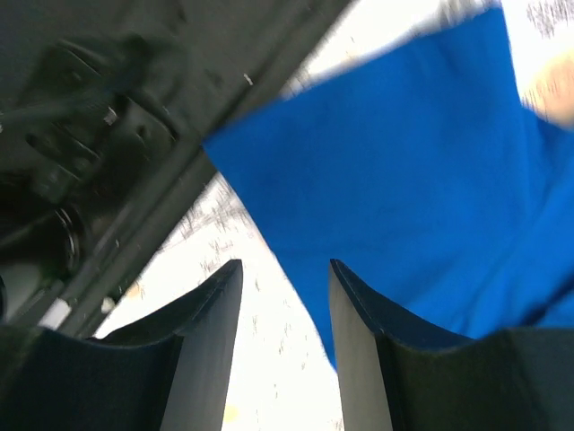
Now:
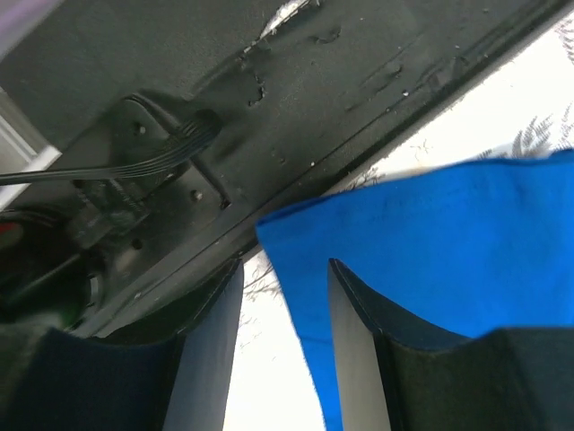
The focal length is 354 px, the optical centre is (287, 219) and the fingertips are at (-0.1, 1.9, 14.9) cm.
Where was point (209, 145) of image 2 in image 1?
[145, 79]
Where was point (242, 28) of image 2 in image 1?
out of view
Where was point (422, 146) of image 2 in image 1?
[349, 38]
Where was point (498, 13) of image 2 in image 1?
out of view
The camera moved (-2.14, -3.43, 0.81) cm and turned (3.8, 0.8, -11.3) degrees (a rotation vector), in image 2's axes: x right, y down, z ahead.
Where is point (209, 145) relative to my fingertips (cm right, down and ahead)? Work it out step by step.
In image 1: (145, 79)
Lens distortion: small
Corrected for the turn = (145, 79) rotated by (-3.8, -0.8, 11.3) degrees = (170, 80)
Parallax in y = 80 - 145 = -65 px
Pixels from centre = 80 - 219 = -139 px
Depth = (focal length × move down - pixels from centre × move ahead) / parallax = (354 × (-3.43) - (-139) × 0.81) / (-65) = (-1214.22 - (-112.59)) / (-65) = -1101.63 / (-65) = 16.9 cm
Right of the camera = (x - centre x) × depth / focal length = (209 - 287) × 16.9 / 354 = -3.7 cm
Down from the camera = (y - centre y) × depth / focal length = (145 - 219) × 16.9 / 354 = -3.5 cm
Offset = (right, down, depth) - fingertips = (-3.7, -3.5, 16.9) - (-0.1, 1.9, 14.9) = (-3.6, -5.4, 2.0) cm
Would the fingertips close on that exact spot? no
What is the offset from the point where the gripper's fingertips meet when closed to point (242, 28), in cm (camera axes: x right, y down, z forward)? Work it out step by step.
In image 1: out of view, so can't triangulate
Depth by eye ≈ 15.3 cm
Right of the camera ≈ -2.0 cm
Down from the camera ≈ -8.4 cm
Offset = (right, down, depth) - fingertips = (-2.0, -8.4, 15.3) - (-0.1, 1.9, 14.9) = (-1.9, -10.3, 0.4) cm
Would the fingertips close on that exact spot? no
